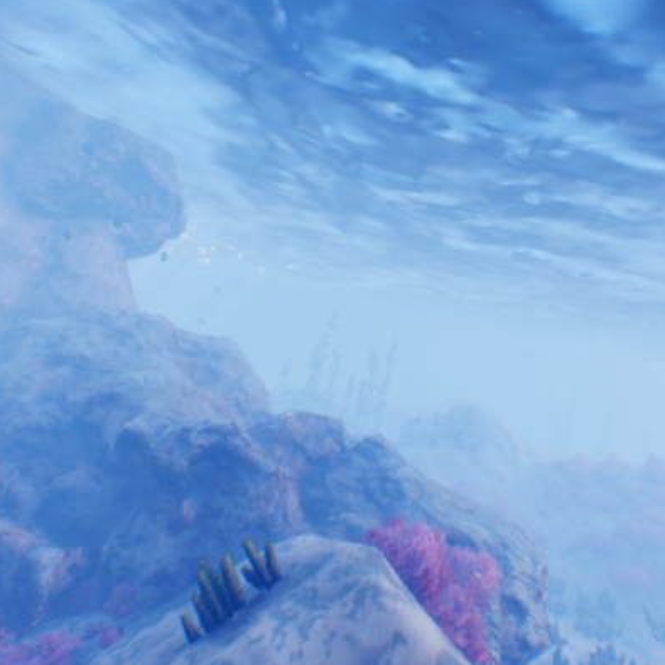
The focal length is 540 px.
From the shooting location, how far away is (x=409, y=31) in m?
10.7

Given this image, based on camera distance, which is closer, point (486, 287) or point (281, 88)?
point (281, 88)

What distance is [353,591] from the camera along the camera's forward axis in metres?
6.71

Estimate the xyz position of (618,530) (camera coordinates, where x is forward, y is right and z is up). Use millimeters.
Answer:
(22387, 11864, -8016)

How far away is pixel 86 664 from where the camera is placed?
29.2 feet

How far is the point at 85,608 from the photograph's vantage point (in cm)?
1089

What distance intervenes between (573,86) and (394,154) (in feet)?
25.0

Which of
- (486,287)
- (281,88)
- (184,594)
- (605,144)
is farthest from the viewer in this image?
(486,287)

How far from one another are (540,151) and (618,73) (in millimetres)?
4477

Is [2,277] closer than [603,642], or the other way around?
[603,642]

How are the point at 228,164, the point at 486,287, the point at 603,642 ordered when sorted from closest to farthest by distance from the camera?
the point at 603,642
the point at 228,164
the point at 486,287

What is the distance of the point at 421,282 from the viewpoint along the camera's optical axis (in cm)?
4267

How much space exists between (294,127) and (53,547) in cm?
1326

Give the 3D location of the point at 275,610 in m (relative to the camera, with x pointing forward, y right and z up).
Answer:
(6.77, -0.56, -3.04)

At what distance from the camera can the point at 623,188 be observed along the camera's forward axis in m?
15.4

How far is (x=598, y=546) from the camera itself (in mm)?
21907

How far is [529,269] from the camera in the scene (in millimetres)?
28942

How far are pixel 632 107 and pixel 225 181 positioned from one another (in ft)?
67.5

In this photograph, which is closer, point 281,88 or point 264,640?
point 264,640

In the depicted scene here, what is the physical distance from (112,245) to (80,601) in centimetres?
1548

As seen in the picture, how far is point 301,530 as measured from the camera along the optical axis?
10.8 meters

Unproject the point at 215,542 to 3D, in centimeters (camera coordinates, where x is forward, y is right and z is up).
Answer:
(1090, -202, -369)

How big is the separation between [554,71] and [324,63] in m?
5.74
